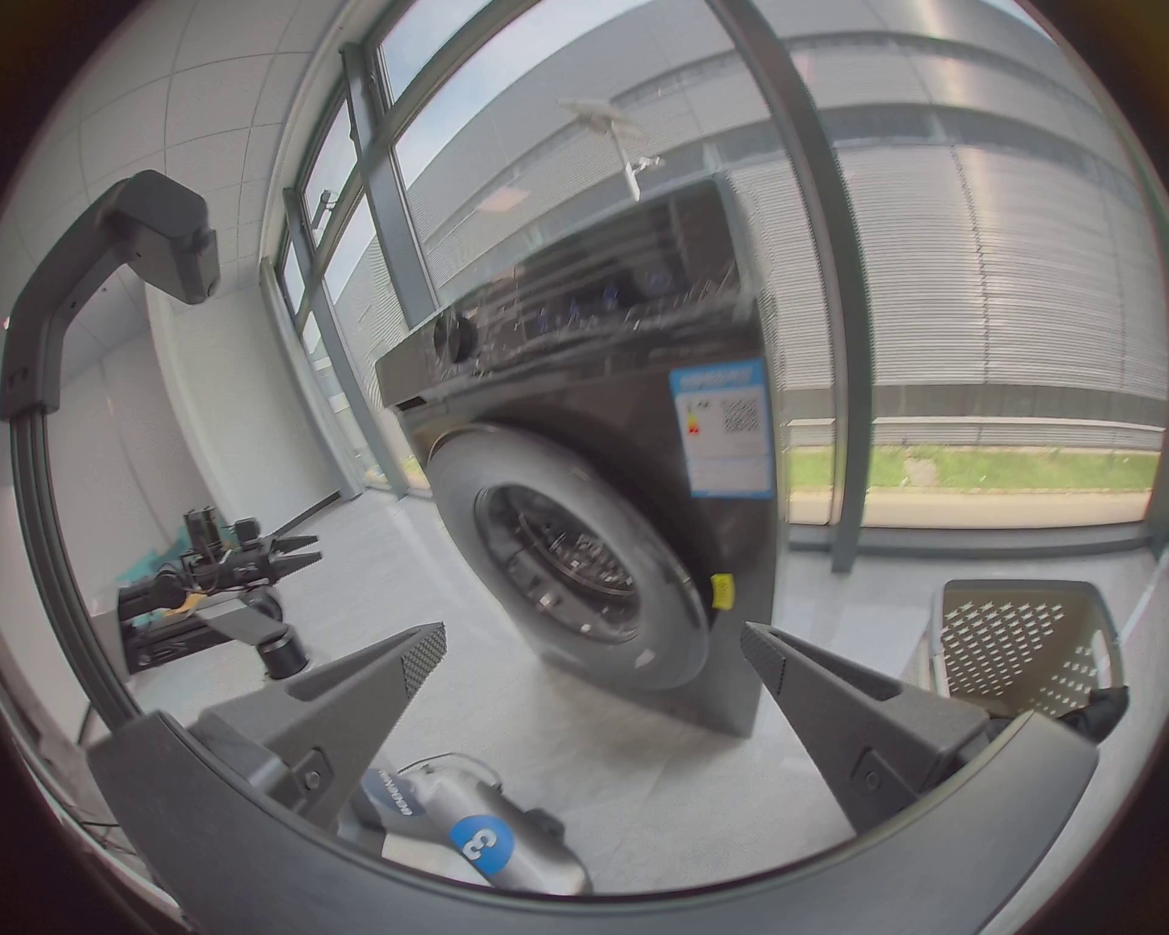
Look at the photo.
Does the blue-and-white label near <720, 400> measure less than 5 centimeters from side to side? (yes/no)
Answer:
No.
Which object has the greater depth, the dark washing machine or the blue-and-white label near <720, 400>?
Answer:
dark washing machine
Kindly provide the distance between the dark washing machine near <586, 407> and the blue-and-white label near <720, 400>. Report lengths in cm. Leave out the unit.
Answer:
11.6
